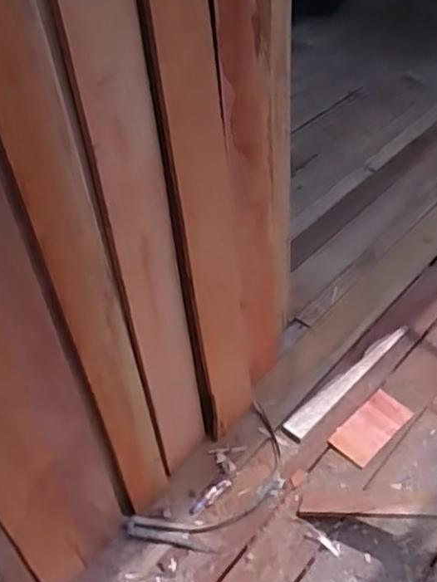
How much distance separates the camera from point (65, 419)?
3.666 feet

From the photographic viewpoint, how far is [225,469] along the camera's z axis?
1.508 metres

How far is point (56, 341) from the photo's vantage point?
1021 millimetres

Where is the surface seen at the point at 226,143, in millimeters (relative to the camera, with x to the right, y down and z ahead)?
(15, -284, 1207)

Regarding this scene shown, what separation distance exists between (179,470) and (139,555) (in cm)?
19.8

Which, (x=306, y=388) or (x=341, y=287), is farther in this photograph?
(x=341, y=287)

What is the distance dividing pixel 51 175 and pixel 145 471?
2.384 ft

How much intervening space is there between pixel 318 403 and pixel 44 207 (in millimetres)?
919

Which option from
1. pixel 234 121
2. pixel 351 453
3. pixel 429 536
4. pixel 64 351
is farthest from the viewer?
pixel 351 453

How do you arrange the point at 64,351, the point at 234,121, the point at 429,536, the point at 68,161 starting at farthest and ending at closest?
the point at 429,536, the point at 234,121, the point at 64,351, the point at 68,161

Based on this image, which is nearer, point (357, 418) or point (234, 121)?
point (234, 121)

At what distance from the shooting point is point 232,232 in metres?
1.361

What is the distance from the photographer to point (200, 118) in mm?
1173

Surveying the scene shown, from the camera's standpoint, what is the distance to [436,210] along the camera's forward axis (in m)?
1.976

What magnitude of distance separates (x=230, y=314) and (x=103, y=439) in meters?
0.432

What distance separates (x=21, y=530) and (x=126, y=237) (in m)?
0.565

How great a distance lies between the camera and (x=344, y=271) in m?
1.886

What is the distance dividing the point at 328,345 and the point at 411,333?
23.1 centimetres

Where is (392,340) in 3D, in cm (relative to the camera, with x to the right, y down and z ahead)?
(46.6, 13.3, 169.1)

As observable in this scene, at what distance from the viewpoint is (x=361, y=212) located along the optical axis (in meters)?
2.019

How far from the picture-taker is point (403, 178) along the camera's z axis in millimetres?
2094

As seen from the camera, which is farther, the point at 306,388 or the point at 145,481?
the point at 306,388

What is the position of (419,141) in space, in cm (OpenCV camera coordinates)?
(72.9, -54.1, 224.2)
